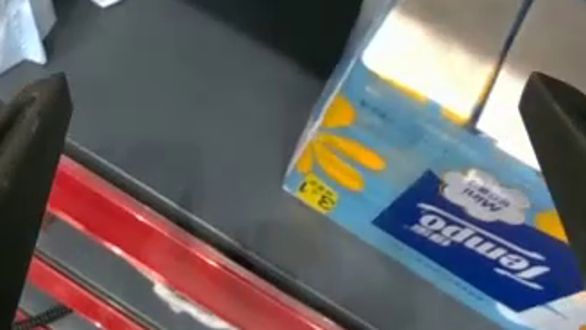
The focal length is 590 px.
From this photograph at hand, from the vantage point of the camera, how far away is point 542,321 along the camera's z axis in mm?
319

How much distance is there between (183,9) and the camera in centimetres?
37.9

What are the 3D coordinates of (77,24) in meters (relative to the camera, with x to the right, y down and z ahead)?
(-0.136, -0.089, 0.355)

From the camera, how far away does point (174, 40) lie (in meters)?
0.367

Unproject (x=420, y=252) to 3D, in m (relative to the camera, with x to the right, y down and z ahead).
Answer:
(0.068, 0.046, 0.322)

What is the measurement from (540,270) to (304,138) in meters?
0.129

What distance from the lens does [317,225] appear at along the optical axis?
34.1cm

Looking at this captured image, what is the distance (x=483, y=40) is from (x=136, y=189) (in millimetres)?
196

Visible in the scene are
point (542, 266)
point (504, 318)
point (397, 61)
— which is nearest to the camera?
point (397, 61)

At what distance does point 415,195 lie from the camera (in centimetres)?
28.2

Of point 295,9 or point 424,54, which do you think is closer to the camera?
point 424,54

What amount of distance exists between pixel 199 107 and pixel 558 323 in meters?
0.226

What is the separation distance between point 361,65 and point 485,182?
2.94 inches

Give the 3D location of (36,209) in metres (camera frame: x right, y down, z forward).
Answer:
(-0.045, 0.008, 0.102)

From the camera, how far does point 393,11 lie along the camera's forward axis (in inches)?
9.18

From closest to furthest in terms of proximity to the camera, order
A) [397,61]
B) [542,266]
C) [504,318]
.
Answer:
[397,61], [542,266], [504,318]

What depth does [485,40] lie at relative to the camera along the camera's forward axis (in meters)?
0.241

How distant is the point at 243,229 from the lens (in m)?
0.328

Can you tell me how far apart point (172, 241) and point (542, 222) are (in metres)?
0.183

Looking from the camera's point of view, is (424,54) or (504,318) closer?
(424,54)

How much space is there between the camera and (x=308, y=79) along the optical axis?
15.00 inches

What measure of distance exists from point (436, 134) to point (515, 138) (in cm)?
2.9

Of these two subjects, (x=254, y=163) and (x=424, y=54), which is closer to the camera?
(x=424, y=54)
